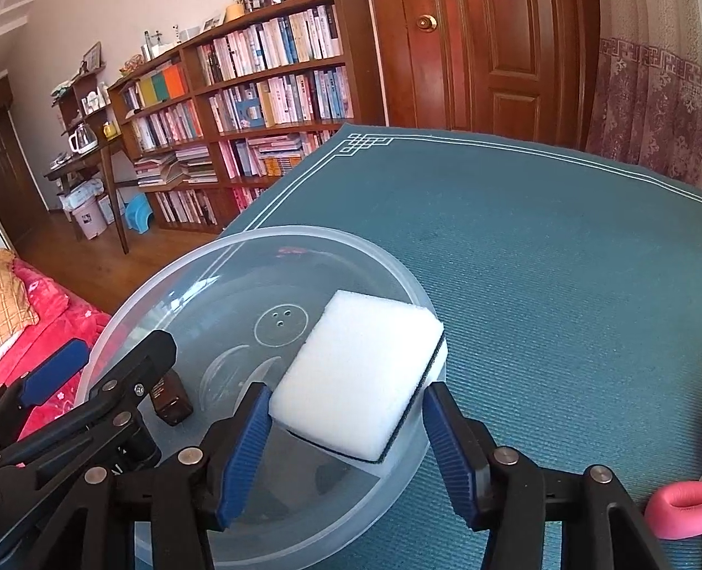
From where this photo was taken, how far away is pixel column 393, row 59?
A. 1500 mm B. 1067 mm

B.

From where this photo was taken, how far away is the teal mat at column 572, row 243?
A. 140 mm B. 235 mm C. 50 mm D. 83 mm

B.

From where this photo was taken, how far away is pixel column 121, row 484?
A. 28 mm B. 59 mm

B.

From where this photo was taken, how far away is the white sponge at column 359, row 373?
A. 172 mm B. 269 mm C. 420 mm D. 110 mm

D.

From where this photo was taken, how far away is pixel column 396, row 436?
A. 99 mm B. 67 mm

A.

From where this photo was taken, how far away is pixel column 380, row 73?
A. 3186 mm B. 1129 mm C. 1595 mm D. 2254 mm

B.

